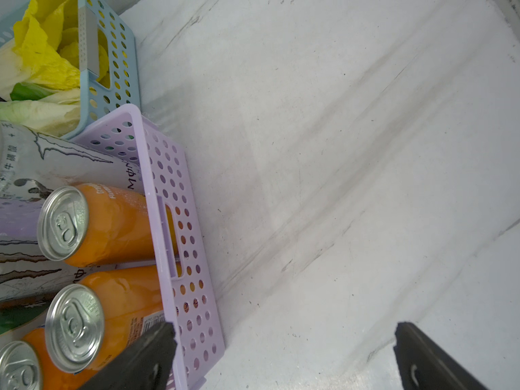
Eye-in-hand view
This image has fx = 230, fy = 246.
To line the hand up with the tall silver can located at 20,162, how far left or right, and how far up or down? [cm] 19.6 to the left; 3.9 up
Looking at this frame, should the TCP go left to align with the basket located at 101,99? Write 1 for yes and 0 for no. 1
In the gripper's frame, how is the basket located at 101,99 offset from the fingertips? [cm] 20.6 to the left; 7.2 up; 21.0 forward
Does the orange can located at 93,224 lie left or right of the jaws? left
